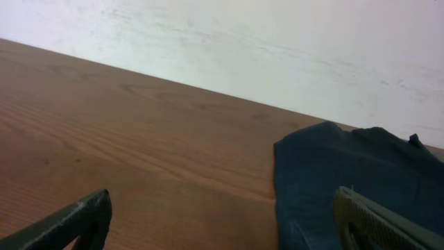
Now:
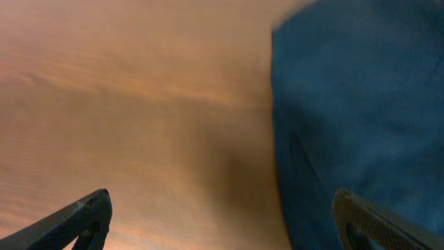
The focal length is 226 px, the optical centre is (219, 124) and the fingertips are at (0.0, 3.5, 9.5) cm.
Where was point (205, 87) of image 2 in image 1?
[214, 175]
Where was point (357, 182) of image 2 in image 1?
out of view
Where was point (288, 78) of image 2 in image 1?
[290, 180]
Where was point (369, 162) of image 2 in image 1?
out of view
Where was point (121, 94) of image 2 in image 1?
[137, 167]
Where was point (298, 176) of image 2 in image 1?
out of view
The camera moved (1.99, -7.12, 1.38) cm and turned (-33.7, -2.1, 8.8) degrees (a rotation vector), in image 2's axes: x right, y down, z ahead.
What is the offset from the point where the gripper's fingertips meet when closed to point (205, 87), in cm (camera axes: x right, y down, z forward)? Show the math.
Same point in image 1: (214, 175)
Lens distortion: small
With the camera's turn undone = (214, 175) rotated by (33.7, 2.1, -8.8) degrees = (220, 37)
Shift in y = 37 - 87 = -50 px
Pixels from centre = 37 - 124 = -87 px
Depth = (focal length * move down - pixels from centre * move ahead) / shift = (226 * (-7.12) - (-87) * 1.38) / (-50) = (-1609.12 - (-120.06)) / (-50) = -1489.06 / (-50) = 29.8 cm
Right of the camera: about -2.0 cm
Down from the camera: about -4.9 cm
Offset = (right, down, depth) - fingertips = (-2.0, -4.9, 29.8) - (0.0, 3.5, 9.5) = (-2.0, -8.4, 20.3) cm
Between the fingers? no
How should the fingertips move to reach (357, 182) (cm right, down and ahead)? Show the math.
Same point in image 1: out of view, so can't triangulate
Estimated depth: about 25.1 cm
Right of the camera: about 15.5 cm
Down from the camera: about 6.6 cm
Offset = (right, down, depth) - fingertips = (15.5, 6.6, 25.1) - (0.0, 3.5, 9.5) = (15.5, 3.1, 15.6) cm
Between the fingers? no
